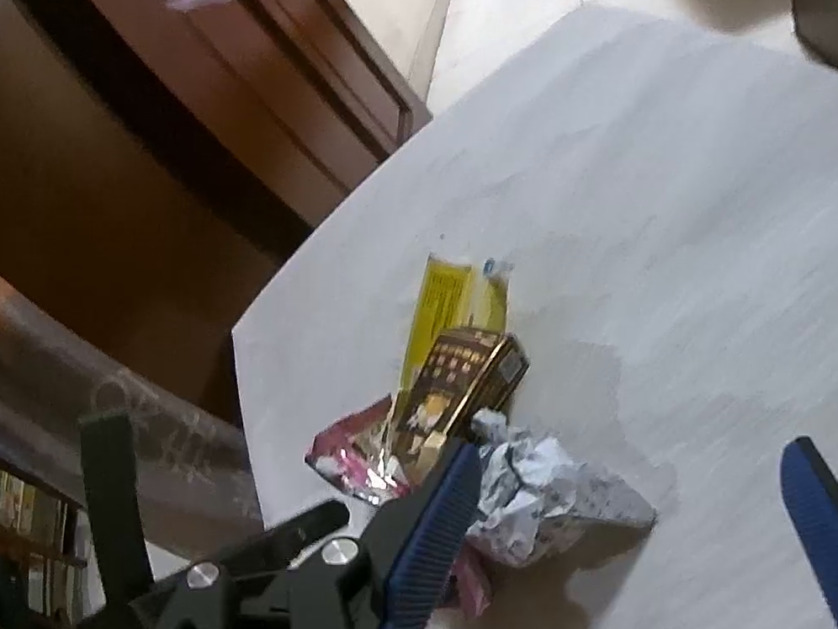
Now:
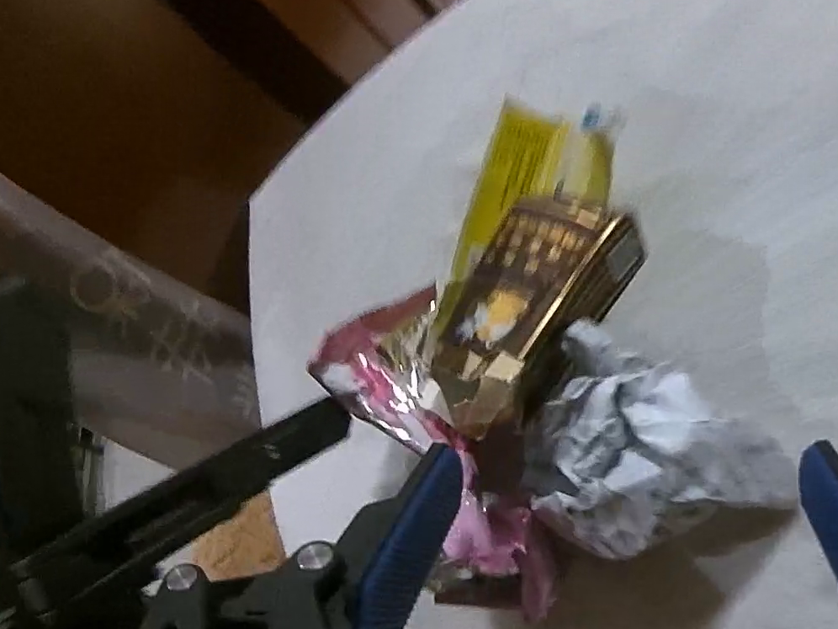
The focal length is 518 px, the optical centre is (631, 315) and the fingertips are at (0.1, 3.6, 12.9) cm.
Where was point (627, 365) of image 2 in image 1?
[516, 436]
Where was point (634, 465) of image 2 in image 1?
[521, 498]
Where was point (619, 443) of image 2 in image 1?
[513, 486]
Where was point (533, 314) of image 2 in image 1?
[452, 407]
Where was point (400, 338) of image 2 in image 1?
[368, 436]
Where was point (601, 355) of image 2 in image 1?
[496, 430]
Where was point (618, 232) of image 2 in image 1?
[505, 349]
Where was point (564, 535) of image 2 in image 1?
[485, 551]
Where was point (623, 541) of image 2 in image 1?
[519, 548]
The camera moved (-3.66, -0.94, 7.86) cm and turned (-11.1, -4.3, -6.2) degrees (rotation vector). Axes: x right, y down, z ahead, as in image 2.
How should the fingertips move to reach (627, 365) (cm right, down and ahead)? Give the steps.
Same point in image 1: (516, 436)
Lens distortion: too large to triangulate
Depth by eye ≈ 14.8 cm
Right of the camera = (x - centre x) × depth / focal length = (627 - 631) × 14.8 / 518 = -0.1 cm
Down from the camera = (y - centre y) × depth / focal length = (365 - 315) × 14.8 / 518 = 1.4 cm
Offset = (right, down, depth) - fingertips = (-0.1, 1.4, 14.8) - (0.1, 3.6, 12.9) = (-0.2, -2.2, 1.9) cm
Would the fingertips close on that exact spot? no
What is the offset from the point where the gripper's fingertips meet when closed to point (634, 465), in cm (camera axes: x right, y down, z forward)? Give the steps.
Same point in image 1: (521, 498)
Lens distortion: too large to triangulate
Depth by eye ≈ 13.2 cm
Right of the camera ≈ 0.1 cm
Down from the camera ≈ 4.0 cm
Offset = (right, down, depth) - fingertips = (0.1, 4.0, 13.2) - (0.1, 3.6, 12.9) = (0.0, 0.4, 0.3) cm
Would the fingertips close on that exact spot? yes
